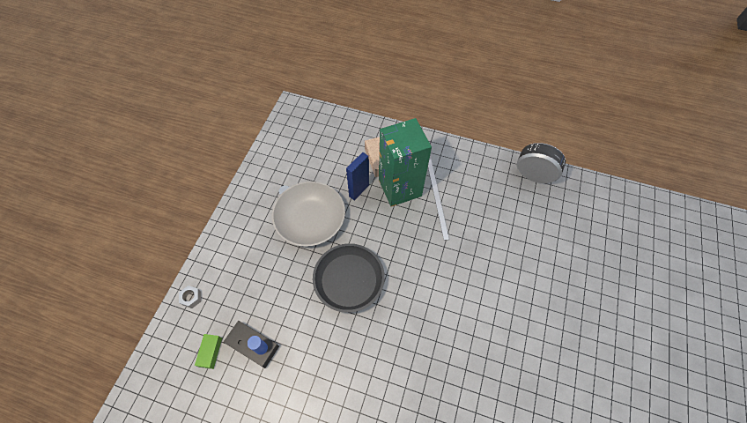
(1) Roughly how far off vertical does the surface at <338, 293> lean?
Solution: 90°
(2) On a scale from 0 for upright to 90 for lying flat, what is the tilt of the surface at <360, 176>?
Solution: 0°
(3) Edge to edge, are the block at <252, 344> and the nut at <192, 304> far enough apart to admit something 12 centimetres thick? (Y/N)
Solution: N
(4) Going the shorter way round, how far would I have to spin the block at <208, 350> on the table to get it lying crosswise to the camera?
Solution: 83°
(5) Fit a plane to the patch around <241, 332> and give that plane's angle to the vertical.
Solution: 90°
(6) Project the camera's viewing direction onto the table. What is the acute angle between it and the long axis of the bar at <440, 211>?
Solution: 7°
